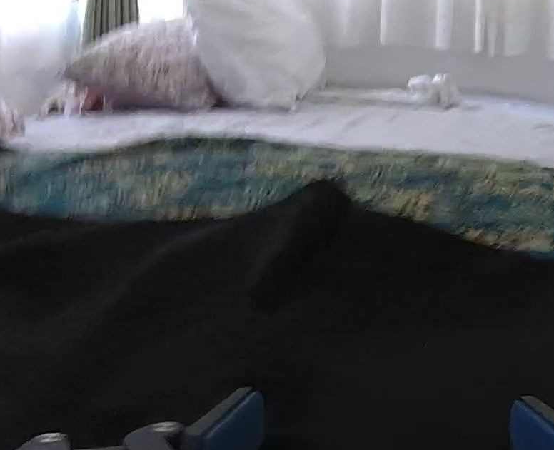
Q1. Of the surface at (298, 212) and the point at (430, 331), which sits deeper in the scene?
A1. The surface at (298, 212)

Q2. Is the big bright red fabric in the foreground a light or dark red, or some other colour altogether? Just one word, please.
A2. Black

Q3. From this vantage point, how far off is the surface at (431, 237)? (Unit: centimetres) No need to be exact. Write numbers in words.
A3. Twenty-seven centimetres

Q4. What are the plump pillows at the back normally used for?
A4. Resting your head

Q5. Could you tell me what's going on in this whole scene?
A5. The view looks across what seems to be a bed, with a large stretch of black fabric in front and a blue-green patterned fabric behind it. Farther back there is a white surface with pillows and a small crumpled white item on it, and pale curtains hang behind. Parts of a gripper with blue pads show along the bottom edge.

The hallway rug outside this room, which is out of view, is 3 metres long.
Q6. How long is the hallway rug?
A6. 3 metres

